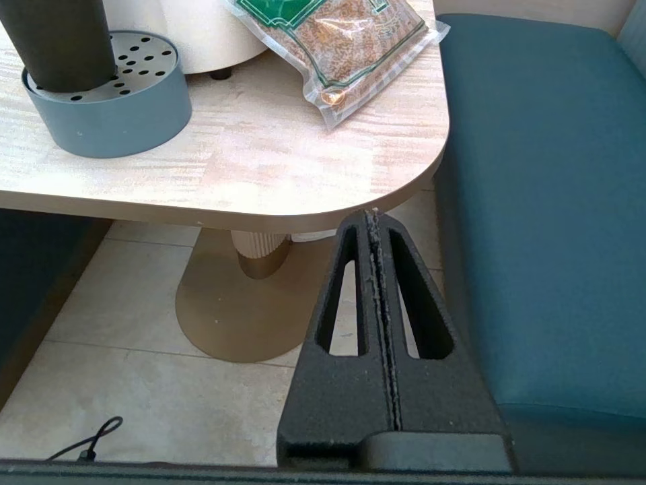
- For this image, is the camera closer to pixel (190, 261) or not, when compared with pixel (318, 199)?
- No.
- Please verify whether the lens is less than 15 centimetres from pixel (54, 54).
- No.
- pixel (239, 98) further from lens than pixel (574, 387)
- No.
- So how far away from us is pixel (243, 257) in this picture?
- Approximately 114 centimetres.
